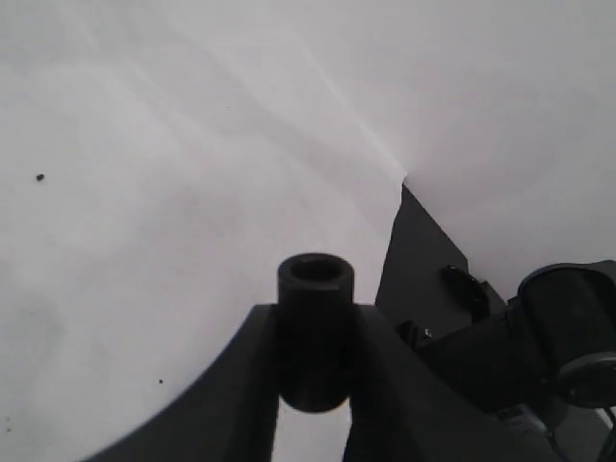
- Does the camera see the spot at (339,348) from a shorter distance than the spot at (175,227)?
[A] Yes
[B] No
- A
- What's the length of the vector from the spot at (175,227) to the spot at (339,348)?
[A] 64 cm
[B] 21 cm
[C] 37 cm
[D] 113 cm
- B
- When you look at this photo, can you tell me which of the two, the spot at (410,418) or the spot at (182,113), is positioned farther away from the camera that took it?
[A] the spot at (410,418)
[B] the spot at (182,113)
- B
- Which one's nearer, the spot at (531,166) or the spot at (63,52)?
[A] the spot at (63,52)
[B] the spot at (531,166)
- A
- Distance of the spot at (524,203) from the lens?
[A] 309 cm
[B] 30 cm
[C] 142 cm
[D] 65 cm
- D
